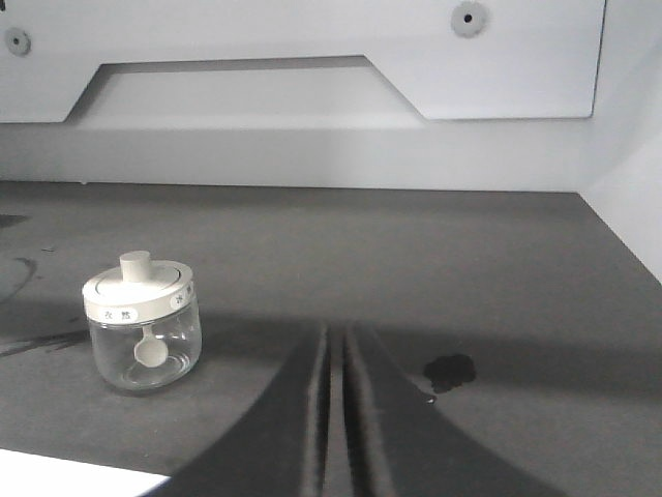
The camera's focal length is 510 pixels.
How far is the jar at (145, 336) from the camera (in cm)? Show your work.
Actual size ≈ 10.6 cm
Edge pixels: (132, 251), (154, 387)
Apparent size = √((154 − 132)² + (387 − 251)²) = 138 px
Distance from the camera = focal length × actual size ÷ apparent size = 510 × 10.6 ÷ 138 = 39.2 cm
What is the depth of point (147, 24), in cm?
95.9
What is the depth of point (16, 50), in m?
1.025
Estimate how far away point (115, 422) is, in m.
0.371
